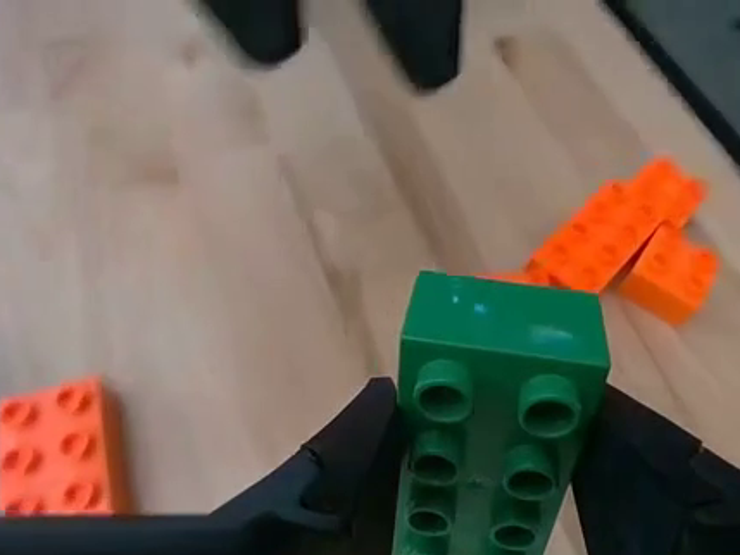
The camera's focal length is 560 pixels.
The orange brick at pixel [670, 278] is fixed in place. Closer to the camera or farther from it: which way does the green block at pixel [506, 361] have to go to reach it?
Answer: farther
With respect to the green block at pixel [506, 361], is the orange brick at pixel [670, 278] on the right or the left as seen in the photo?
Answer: right
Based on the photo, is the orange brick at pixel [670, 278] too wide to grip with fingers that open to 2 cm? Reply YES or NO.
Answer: YES
